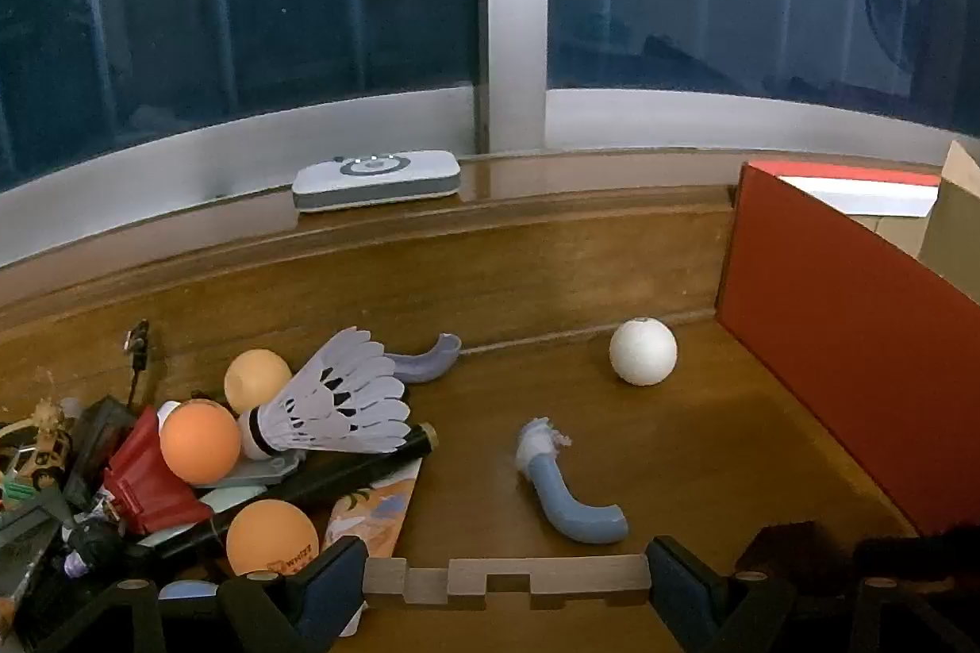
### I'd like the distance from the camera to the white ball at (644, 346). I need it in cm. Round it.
Around 33 centimetres.

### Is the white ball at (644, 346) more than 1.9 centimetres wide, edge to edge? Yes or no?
Yes

